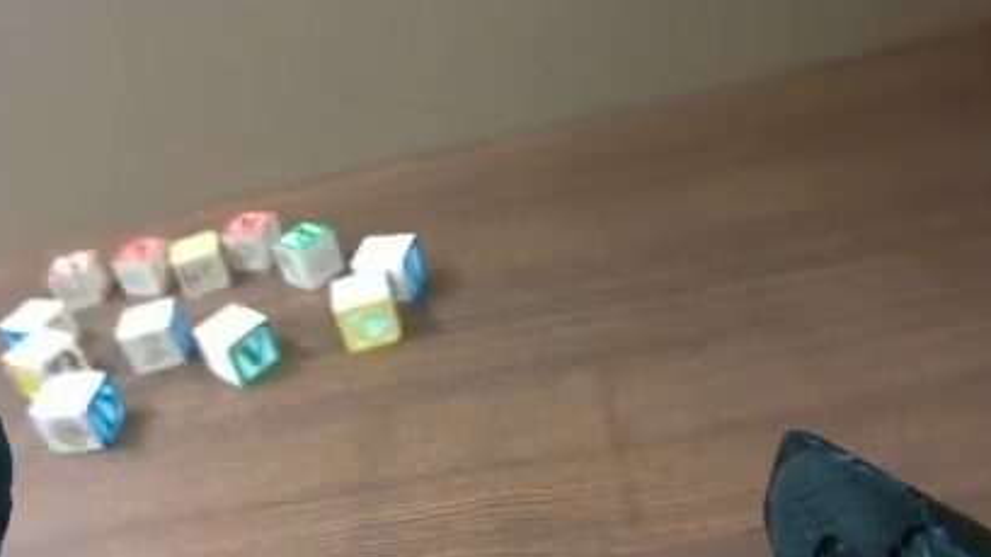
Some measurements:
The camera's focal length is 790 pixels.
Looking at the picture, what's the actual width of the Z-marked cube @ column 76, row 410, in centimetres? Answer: around 4.8 cm
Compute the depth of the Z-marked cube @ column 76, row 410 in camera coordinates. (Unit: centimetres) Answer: around 40.0 cm
